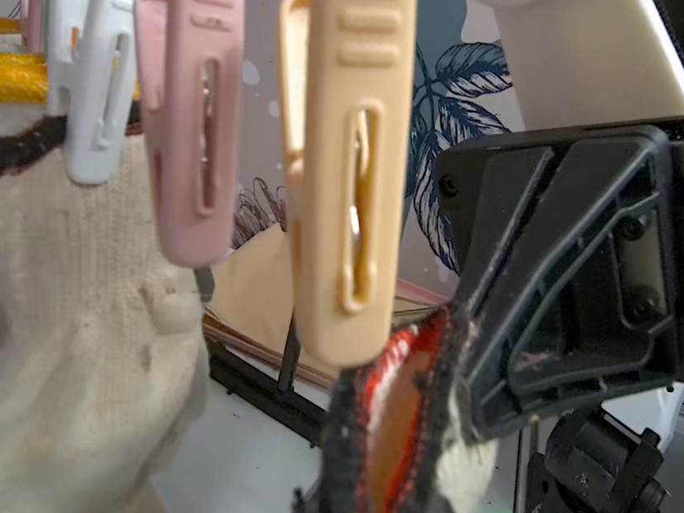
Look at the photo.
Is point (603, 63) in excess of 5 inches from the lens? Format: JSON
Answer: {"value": true}
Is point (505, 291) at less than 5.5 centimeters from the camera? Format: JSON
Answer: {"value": false}
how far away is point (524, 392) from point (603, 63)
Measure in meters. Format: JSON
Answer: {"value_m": 0.09}
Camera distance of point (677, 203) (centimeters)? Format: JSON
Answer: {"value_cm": 15}
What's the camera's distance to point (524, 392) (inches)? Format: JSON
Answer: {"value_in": 5}
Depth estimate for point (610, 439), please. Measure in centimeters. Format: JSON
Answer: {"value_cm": 45}
